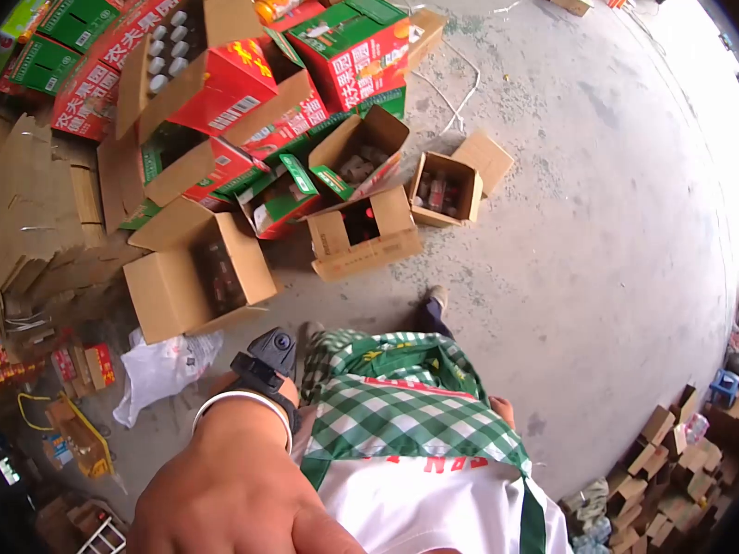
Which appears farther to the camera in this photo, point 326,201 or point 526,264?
point 526,264

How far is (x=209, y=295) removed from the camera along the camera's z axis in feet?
4.030

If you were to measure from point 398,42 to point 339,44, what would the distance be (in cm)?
18.7

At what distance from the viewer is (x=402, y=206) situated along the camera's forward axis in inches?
35.82

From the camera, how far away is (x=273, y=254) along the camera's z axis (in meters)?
1.257

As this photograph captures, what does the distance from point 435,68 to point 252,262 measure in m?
1.270

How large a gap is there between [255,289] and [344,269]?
1.117 feet

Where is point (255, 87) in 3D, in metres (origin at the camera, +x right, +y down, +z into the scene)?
(-0.227, -0.380, 0.446)

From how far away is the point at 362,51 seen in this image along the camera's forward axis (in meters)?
0.558

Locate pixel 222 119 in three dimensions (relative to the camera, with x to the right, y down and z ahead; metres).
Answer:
(-0.331, -0.356, 0.510)

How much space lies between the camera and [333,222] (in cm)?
94.4

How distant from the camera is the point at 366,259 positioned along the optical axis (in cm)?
92.1

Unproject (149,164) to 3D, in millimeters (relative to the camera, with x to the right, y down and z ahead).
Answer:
(-642, -328, 602)

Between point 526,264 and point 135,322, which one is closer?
point 135,322

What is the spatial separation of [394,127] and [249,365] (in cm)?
91.7

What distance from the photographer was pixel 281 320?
131.2 centimetres

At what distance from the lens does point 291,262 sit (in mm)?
1265

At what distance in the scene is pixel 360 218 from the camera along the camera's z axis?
0.985 meters

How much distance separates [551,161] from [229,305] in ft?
5.814

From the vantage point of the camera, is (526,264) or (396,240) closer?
(396,240)

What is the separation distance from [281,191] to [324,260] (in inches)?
16.87
